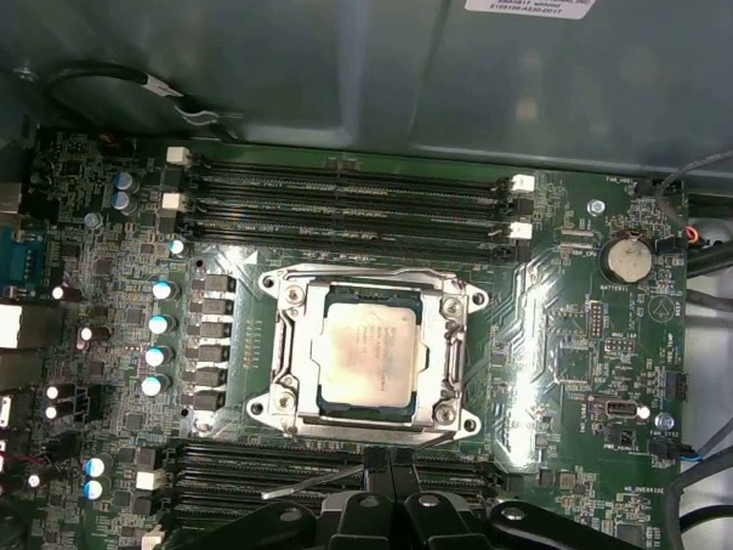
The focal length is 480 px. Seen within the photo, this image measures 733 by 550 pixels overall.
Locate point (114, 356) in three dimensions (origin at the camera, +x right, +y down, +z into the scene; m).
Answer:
(-0.112, 0.036, 0.210)

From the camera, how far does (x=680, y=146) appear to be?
194 millimetres

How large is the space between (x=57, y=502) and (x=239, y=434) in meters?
0.084

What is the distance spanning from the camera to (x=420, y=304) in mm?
211

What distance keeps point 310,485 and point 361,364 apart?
0.179 ft

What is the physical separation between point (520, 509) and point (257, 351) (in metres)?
0.134

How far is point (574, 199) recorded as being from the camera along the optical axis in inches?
8.82

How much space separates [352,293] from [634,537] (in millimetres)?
165

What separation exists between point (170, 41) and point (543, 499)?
0.757 ft

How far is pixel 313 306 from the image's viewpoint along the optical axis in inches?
8.19

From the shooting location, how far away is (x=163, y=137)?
8.72 inches

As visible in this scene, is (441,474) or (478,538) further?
(441,474)

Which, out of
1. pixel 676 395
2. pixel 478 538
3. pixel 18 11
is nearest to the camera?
pixel 478 538

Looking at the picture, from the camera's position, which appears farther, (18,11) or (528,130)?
(528,130)

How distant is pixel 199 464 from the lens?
20.5 cm

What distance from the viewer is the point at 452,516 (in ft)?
0.344

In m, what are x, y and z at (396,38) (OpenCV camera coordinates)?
(0.008, -0.067, 0.137)

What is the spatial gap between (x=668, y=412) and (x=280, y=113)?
21.5 centimetres

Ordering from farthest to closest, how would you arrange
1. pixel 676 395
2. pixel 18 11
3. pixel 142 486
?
1. pixel 676 395
2. pixel 142 486
3. pixel 18 11

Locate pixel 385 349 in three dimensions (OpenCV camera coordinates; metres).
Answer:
(0.008, 0.032, 0.206)

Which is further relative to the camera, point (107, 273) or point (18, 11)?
point (107, 273)

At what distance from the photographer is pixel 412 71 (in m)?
0.154

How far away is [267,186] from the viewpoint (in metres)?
0.216
